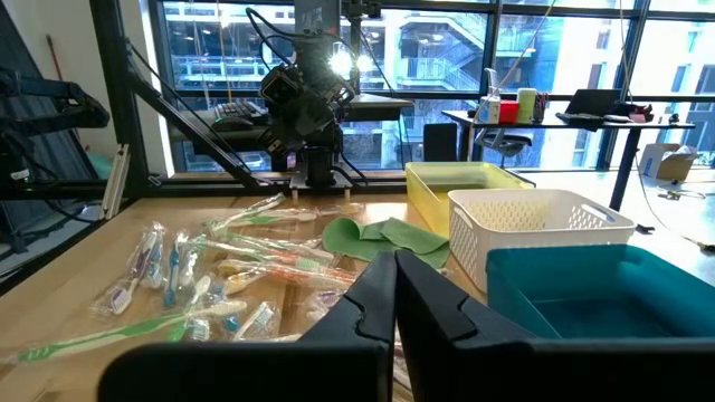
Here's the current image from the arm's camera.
Question: Quick one: depth of the green cloth at pixel [355, 240]?
Answer: approx. 0.542 m

Question: Looking at the image, does the green cloth at pixel [355, 240] sit to the right of the end effector? Return a boolean.
Answer: false

